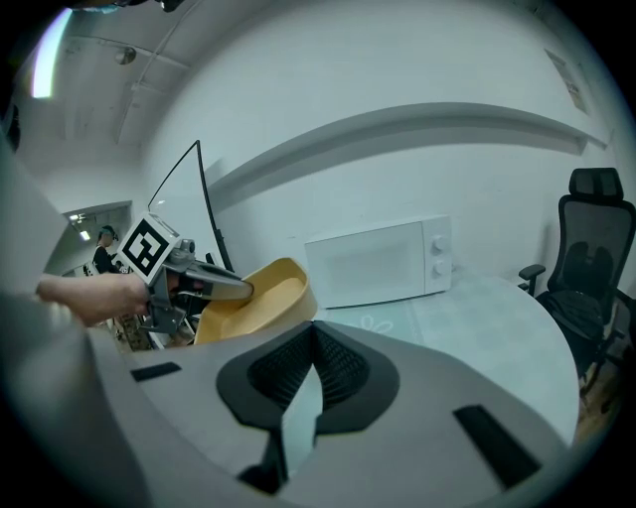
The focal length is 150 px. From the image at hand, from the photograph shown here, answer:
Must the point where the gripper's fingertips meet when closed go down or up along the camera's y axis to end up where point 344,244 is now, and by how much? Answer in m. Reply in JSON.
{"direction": "up", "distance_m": 0.073}

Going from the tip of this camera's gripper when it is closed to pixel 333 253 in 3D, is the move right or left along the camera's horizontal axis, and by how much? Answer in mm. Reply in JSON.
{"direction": "right", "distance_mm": 54}

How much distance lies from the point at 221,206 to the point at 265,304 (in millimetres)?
1170

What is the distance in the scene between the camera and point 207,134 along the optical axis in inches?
30.12

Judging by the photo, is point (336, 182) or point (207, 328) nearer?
point (207, 328)

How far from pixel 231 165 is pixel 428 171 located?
3.610ft

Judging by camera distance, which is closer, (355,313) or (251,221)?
(355,313)

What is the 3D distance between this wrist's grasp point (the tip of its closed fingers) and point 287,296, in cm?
11.6

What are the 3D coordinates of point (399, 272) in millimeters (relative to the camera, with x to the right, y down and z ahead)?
(249, 64, 419)

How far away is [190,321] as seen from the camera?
1.38 meters

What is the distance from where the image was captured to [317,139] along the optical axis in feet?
2.22

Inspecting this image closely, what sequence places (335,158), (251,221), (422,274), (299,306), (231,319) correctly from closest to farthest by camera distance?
(299,306)
(231,319)
(422,274)
(335,158)
(251,221)

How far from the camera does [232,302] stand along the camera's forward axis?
0.22m

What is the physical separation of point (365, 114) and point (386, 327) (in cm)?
81.8

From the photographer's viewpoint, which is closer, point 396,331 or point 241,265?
point 396,331

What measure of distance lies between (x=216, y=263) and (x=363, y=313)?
0.83 m

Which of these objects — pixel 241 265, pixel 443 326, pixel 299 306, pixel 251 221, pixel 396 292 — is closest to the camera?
pixel 299 306

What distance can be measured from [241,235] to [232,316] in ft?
3.17

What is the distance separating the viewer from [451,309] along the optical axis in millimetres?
333

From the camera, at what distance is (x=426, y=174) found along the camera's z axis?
1.983 ft

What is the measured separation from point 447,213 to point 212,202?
64.46 inches

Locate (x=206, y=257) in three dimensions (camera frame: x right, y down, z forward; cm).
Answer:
(-66.9, 3.8, 78.0)

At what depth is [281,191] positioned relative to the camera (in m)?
0.87

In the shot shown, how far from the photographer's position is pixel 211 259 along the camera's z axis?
0.78 metres

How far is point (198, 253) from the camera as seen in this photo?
85.0 centimetres

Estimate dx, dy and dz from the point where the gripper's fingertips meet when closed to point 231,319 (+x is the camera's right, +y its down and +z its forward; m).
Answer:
(-0.137, 0.061, 0.110)

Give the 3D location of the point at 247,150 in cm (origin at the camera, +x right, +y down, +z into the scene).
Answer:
(-39.2, -56.9, 70.6)
